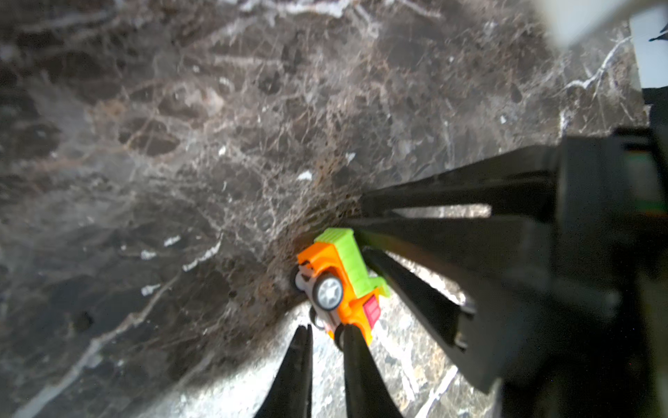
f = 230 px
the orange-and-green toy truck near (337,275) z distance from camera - 0.101 m
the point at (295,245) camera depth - 0.120 m
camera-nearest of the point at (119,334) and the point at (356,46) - The point at (119,334)
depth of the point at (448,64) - 0.168 m
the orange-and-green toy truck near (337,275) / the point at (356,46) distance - 0.121 m
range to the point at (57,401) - 0.083 m
